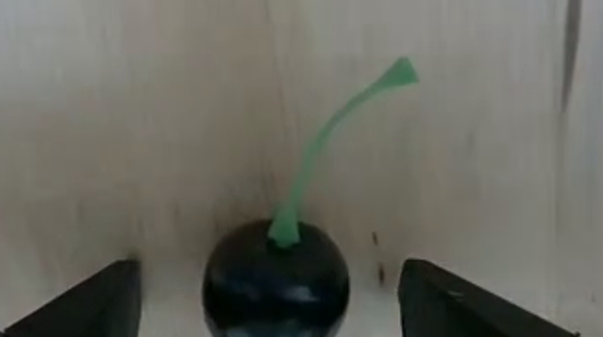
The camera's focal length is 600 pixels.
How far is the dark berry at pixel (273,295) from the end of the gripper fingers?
My estimate: 2.0 centimetres.

